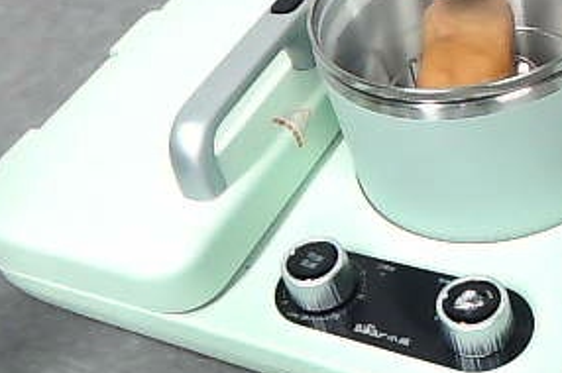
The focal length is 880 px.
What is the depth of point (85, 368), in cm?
52.1
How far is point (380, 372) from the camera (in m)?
0.41
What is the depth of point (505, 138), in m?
0.39
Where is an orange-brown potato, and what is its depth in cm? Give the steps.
Pixel: (470, 26)
Opposite edges: (423, 37), (511, 37)
Span in the image = 511 - 423 = 88 px
Real span ≈ 4.2 cm
Depth = focal length · real span / span in the image = 880 · 4.2 / 88 = 42.0 cm
